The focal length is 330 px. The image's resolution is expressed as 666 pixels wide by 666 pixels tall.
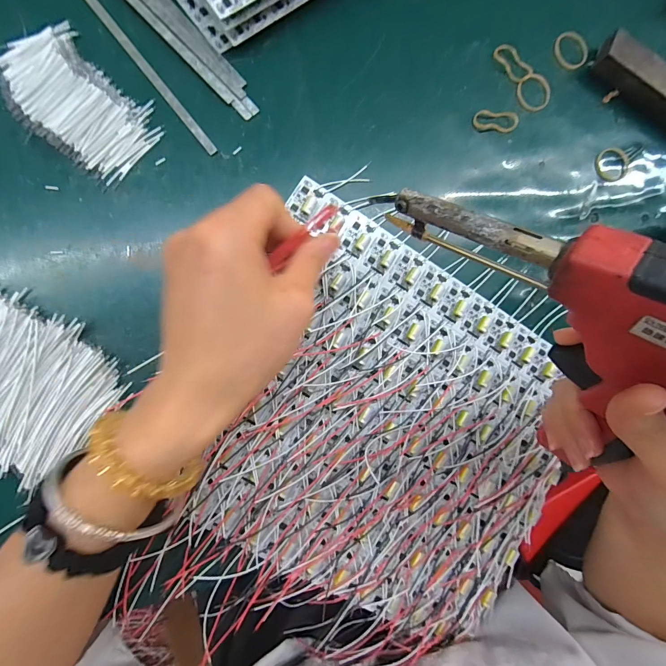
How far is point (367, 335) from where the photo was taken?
0.804ft

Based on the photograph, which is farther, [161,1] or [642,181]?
[642,181]

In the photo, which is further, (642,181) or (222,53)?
(642,181)

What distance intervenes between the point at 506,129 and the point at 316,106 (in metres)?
0.157

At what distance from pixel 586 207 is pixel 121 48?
0.376m

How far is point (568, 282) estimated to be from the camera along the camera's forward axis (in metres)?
0.135

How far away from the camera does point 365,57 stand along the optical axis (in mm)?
260

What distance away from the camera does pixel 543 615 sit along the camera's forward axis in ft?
0.832

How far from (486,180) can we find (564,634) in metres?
0.340

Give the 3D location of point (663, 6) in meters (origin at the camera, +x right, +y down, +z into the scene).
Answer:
(0.314, -0.310, 0.316)

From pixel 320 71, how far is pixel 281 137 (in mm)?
64

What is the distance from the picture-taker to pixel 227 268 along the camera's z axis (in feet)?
0.431

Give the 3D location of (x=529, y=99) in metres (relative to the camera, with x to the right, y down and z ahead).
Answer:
(0.164, -0.195, 0.278)

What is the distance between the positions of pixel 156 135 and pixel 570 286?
26.6 centimetres

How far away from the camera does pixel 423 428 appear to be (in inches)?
9.74

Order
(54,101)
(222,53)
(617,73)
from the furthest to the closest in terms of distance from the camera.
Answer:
1. (617,73)
2. (222,53)
3. (54,101)

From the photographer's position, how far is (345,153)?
25.1 cm

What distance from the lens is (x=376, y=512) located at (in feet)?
0.792

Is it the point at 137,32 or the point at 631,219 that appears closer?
the point at 137,32

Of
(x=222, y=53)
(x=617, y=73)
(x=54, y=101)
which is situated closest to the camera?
(x=54, y=101)

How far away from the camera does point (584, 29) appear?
29.2cm

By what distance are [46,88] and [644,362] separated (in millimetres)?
358

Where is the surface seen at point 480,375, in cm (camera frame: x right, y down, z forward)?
(11.4, 3.3, 25.8)
